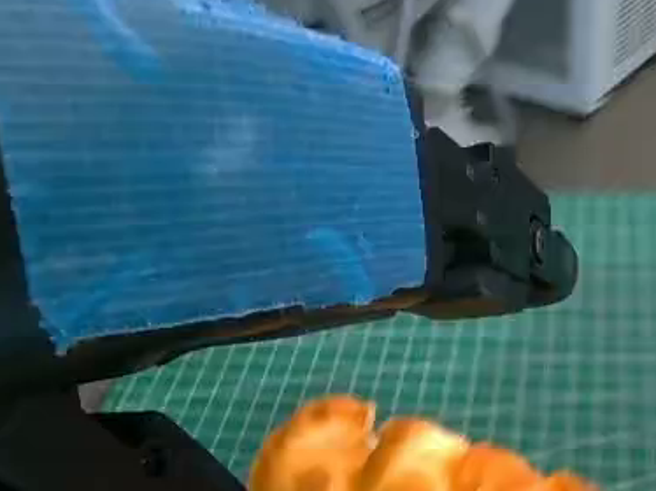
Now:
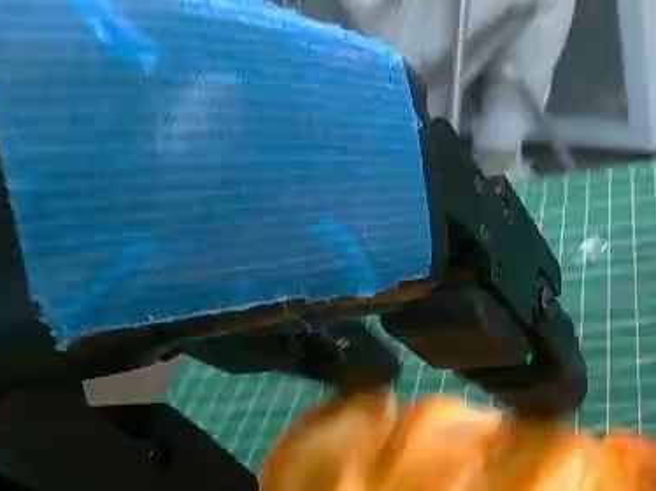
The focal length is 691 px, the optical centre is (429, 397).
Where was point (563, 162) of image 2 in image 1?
[501, 110]
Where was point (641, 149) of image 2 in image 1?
[576, 109]
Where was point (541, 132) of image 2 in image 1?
[482, 78]
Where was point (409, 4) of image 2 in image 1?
out of view
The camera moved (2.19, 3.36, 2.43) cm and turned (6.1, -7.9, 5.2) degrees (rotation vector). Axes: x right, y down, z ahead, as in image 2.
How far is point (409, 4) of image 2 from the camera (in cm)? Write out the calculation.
In image 1: out of view, so can't triangulate
Depth by eye ≈ 104.3 cm
